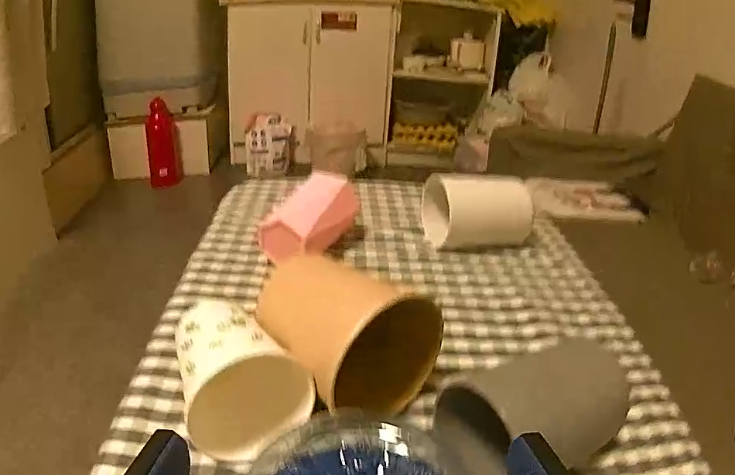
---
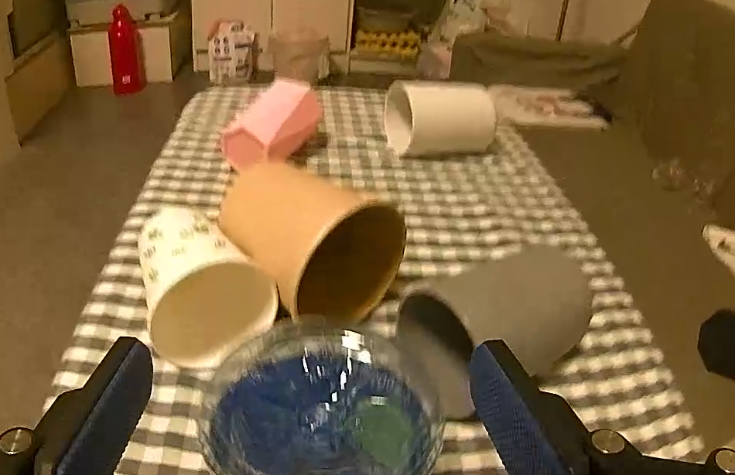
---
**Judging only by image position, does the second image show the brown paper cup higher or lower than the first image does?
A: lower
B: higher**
B

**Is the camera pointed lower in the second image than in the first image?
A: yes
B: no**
A

